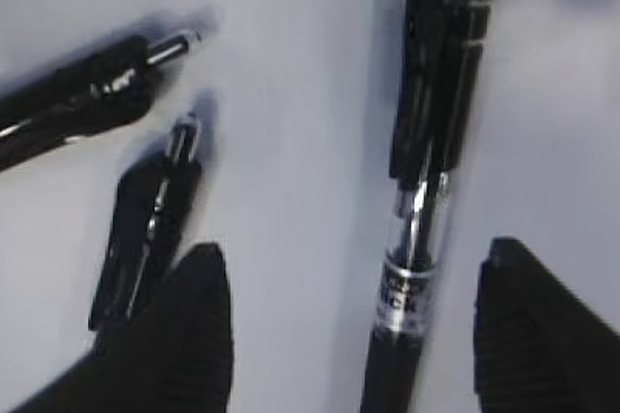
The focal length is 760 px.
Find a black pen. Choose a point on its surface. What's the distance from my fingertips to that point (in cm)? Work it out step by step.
Where the fingertips would meet: pixel (347, 262), depth ≈ 12.1 cm
Black pen: pixel (155, 194), depth ≈ 15.8 cm
Ahead = object depth − fingertip depth = 15.8 − 12.1 = 3.7 cm
Right of the fingertips ≈ -4.0 cm
Down from the fingertips ≈ -0.7 cm
Straight-line distance = √(ahead² + right² + down²) = √(3.7² + (-4.0)² + (-0.7)²) = 5.5 cm
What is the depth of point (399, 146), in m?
0.152
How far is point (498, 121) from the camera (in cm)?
15.7
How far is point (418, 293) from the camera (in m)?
0.161
